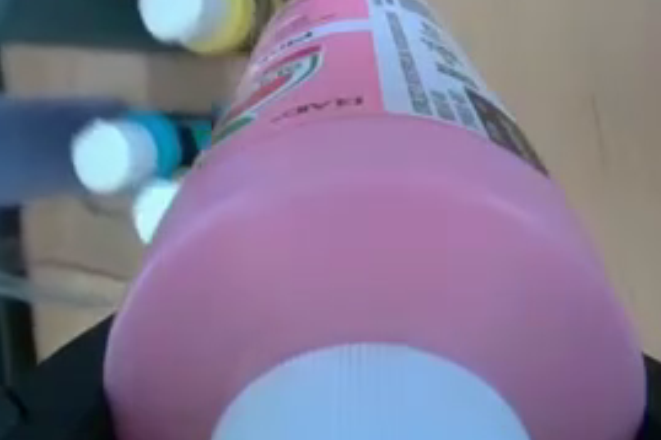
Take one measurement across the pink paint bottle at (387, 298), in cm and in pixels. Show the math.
Actual span: about 4.2 cm
Edge pixels: (129, 298), (615, 298)
Span in the image = 615 - 129 = 486 px
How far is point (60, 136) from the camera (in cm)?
36.0
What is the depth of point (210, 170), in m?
0.079
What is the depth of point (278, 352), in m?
0.065
